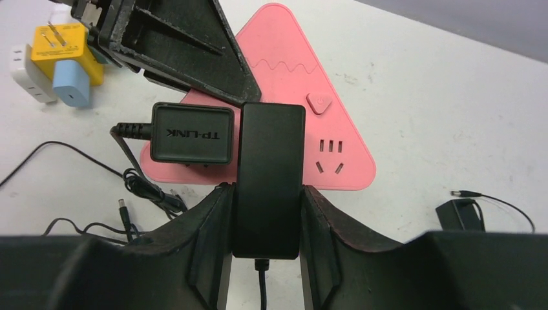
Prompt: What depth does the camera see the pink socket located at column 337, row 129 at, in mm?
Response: 182 mm.

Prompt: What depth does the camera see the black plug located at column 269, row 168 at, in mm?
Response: 124 mm.

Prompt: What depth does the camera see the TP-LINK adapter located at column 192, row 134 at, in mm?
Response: 123 mm.

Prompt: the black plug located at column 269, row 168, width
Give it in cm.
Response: 2.9 cm.

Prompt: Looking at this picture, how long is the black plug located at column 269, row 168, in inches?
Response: 2.7 in.

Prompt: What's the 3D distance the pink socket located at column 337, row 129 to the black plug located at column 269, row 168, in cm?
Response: 7.6 cm.

